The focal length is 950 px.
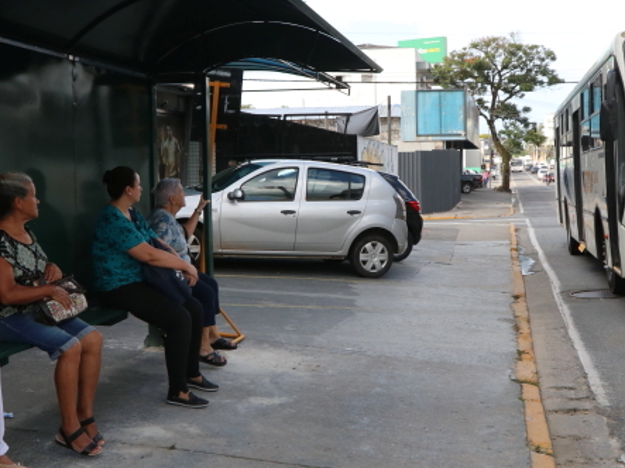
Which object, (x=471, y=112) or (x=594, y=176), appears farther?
(x=471, y=112)

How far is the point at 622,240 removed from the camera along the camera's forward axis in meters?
9.47

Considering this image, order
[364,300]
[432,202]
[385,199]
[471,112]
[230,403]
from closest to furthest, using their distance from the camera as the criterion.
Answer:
[230,403]
[364,300]
[385,199]
[432,202]
[471,112]

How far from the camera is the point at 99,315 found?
6151mm

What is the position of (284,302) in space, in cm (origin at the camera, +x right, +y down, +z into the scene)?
(-31, 77, 1067)

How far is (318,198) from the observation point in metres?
13.2

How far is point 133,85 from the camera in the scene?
767cm

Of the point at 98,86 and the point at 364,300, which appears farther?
the point at 364,300

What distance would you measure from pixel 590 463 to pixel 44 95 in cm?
419

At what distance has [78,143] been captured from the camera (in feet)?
22.6

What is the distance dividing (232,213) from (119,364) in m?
6.12

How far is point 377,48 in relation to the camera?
243 feet

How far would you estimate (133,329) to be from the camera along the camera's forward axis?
866cm

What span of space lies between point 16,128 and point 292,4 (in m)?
2.00

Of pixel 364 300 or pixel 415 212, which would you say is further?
pixel 415 212

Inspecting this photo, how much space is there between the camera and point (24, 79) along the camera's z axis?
20.3 feet

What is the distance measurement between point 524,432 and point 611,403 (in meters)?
1.11

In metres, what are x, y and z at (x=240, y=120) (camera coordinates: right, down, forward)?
(-1.75, -2.78, 23.10)

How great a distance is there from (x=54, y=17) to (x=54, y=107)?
702 millimetres

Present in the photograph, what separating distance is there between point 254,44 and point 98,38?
1232mm

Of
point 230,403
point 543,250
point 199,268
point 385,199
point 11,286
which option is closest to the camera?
point 11,286

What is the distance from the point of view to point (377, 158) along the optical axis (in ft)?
101

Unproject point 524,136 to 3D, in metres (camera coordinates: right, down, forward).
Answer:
(13.46, -6.24, 59.54)
